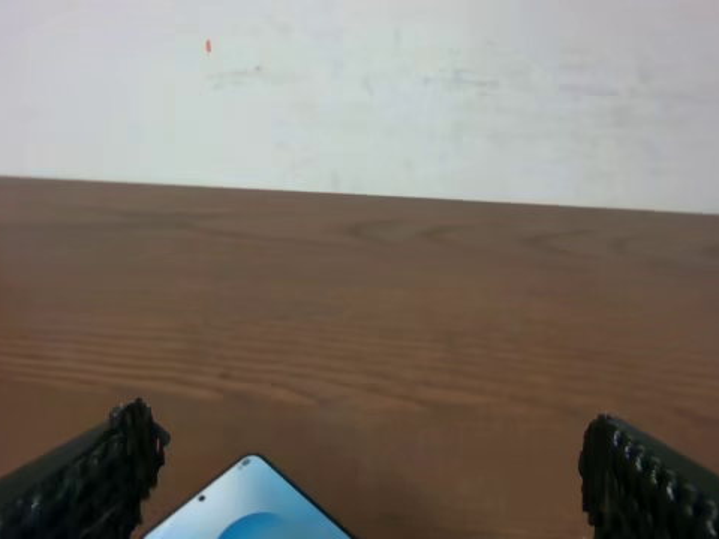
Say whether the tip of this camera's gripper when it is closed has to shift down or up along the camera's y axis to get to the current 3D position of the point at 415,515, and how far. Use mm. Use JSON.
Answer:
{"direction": "down", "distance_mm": 97}

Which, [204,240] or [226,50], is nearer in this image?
[204,240]

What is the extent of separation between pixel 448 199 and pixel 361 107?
0.158 meters

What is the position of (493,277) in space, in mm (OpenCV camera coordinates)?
(128, 8, 462)

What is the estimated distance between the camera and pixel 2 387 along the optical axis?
326 mm

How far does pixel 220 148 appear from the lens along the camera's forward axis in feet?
1.972

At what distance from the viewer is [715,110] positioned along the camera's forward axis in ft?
1.791

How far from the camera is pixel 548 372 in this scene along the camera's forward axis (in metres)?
0.352

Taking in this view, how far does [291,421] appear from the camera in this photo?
0.308m

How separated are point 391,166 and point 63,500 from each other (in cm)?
55.9

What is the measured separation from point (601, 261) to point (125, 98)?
566 millimetres

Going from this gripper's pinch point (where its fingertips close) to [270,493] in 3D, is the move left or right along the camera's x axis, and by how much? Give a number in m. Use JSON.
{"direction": "left", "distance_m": 0.048}

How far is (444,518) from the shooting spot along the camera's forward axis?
255mm

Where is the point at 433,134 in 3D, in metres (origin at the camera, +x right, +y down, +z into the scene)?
(0.088, -0.161, 0.577)

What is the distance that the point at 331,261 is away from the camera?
18.80 inches

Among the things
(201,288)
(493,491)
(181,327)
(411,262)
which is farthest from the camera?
(411,262)

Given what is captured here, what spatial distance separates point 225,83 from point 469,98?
0.281 meters

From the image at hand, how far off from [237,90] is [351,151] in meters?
0.149

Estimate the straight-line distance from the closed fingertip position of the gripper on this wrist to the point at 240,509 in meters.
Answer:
0.187

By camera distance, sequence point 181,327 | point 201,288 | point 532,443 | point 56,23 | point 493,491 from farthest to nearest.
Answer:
point 56,23, point 201,288, point 181,327, point 532,443, point 493,491

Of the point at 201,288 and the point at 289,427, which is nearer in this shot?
the point at 289,427

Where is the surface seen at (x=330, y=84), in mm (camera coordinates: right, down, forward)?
(-33, -211, 555)

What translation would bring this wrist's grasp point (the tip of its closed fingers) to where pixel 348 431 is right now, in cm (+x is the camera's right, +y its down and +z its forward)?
(-0.8, 6.7, 20.7)

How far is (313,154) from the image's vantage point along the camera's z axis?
59.8cm

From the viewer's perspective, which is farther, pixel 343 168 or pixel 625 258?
pixel 343 168

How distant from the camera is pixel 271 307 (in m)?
0.411

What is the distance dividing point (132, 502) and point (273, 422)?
222 millimetres
